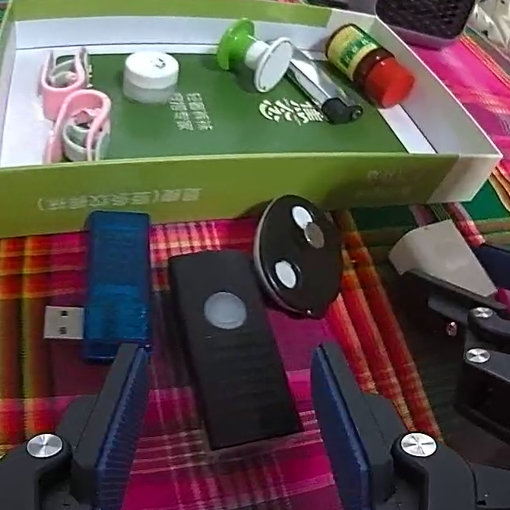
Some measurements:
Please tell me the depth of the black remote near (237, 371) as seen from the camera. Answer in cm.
12.8cm
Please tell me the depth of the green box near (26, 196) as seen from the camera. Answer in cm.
15.0cm
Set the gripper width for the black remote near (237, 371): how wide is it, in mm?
27mm
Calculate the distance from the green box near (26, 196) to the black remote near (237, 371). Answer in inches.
3.6in
